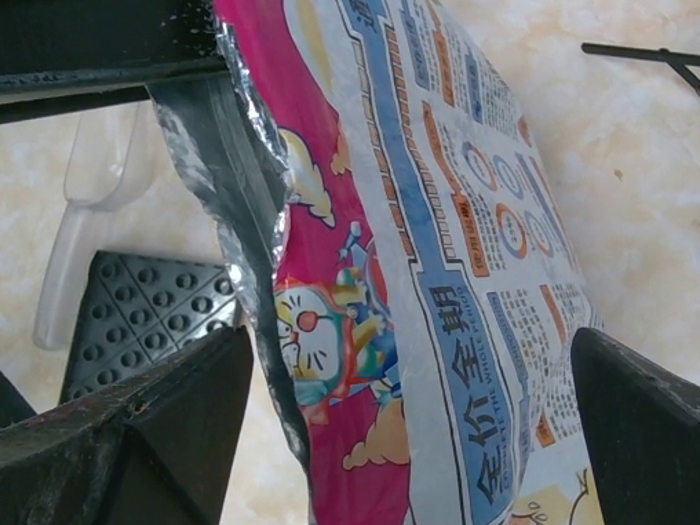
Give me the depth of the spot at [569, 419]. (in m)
0.245
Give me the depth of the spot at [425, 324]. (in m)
0.173
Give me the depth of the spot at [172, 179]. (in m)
0.500
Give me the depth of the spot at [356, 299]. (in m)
0.155
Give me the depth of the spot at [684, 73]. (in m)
0.391
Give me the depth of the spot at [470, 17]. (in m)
0.463
